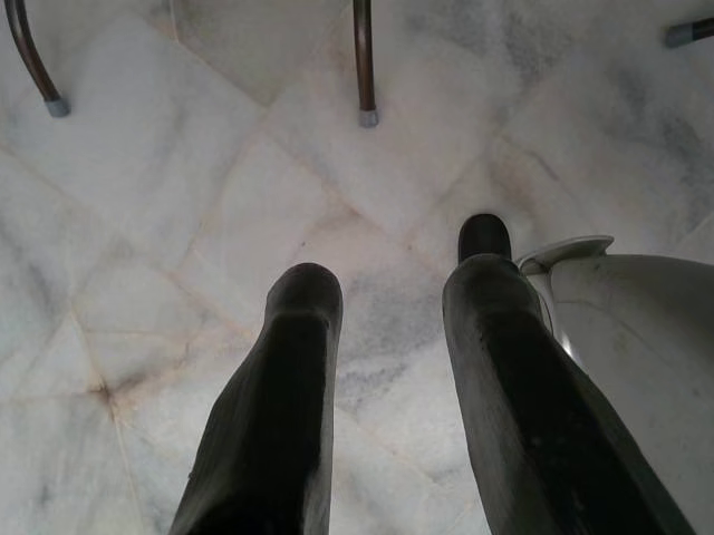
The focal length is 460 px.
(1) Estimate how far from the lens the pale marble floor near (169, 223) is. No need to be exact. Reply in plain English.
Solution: It's roughly 0.62 m from the lens.
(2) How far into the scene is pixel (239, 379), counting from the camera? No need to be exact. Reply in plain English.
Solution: Pixel (239, 379) sits about 0.07 m away.
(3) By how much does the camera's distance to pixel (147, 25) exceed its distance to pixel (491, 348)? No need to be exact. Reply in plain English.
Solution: Pixel (147, 25) is farther by 0.53 m.
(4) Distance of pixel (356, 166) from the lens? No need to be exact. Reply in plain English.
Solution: 0.59 m, roughly.
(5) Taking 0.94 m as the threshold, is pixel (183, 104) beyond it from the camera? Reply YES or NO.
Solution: NO
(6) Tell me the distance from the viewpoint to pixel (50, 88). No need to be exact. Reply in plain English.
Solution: It's roughly 0.58 m from the lens.
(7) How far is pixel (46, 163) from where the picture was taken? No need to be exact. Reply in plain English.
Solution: It's roughly 0.63 m from the lens.
